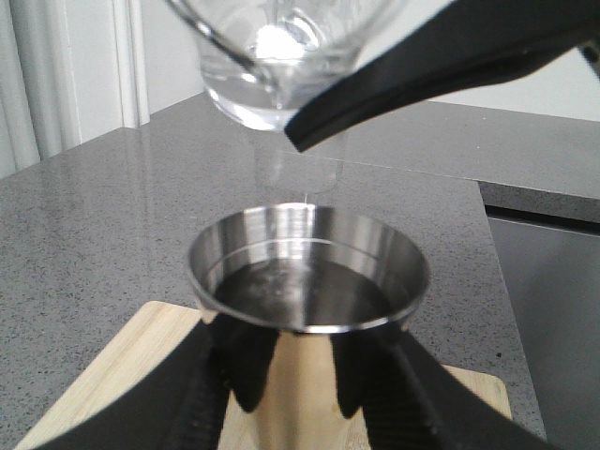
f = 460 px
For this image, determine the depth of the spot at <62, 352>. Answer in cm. ~34.0 cm
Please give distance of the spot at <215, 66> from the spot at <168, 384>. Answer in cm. ~8.4 cm
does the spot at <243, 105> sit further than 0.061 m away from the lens Yes
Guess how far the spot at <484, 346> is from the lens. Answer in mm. ~388 mm
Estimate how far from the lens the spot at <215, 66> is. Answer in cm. ~12.6 cm
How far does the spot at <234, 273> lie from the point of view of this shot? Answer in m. ~0.107 m
